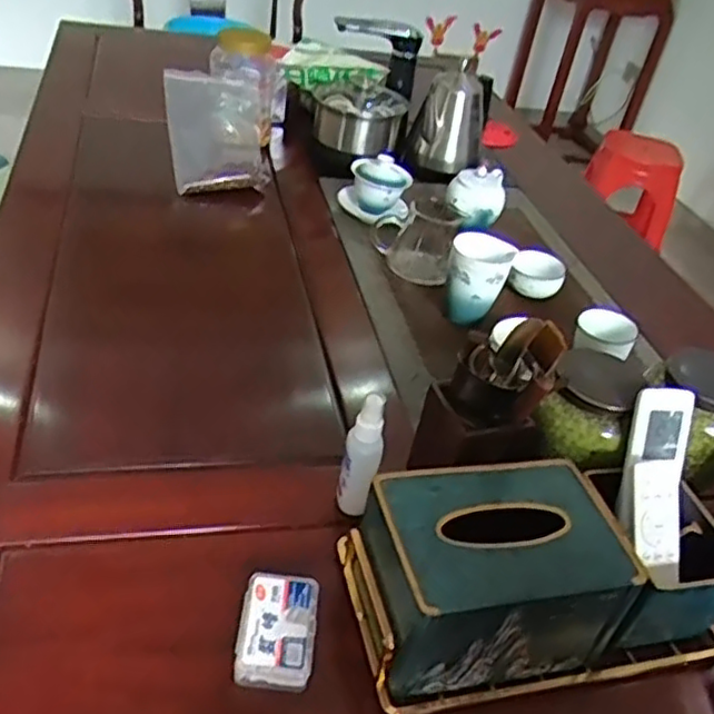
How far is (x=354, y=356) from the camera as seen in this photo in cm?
138.4

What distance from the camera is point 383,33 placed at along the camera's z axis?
134.4cm

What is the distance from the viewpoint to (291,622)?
54.5cm

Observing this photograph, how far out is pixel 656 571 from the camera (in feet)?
1.956

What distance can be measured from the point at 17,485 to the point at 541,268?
2.508 ft

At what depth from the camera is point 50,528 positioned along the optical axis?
612 millimetres

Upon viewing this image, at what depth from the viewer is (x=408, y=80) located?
4.323 feet

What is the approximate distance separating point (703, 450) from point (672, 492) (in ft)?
0.359

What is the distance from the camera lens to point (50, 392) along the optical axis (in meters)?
2.441

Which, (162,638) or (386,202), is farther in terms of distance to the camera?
(386,202)

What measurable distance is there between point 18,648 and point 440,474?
1.086 ft

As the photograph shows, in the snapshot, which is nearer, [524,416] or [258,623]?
[258,623]

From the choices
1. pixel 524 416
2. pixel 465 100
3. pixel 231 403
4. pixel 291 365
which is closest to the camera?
pixel 524 416

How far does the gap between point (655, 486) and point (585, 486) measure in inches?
2.18

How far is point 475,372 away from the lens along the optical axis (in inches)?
24.33

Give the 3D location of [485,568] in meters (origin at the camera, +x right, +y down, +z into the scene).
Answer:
(0.089, 0.146, 0.508)

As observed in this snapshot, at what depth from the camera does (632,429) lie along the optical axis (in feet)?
2.100

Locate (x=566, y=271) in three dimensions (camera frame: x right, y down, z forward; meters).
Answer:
(0.309, -0.125, 1.084)

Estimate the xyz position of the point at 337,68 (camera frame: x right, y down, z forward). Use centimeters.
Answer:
(-3.5, -51.3, 131.0)

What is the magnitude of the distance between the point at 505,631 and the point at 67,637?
31.7cm

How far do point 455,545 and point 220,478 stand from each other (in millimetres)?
254

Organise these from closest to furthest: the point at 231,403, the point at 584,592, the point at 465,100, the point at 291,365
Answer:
1. the point at 584,592
2. the point at 465,100
3. the point at 291,365
4. the point at 231,403
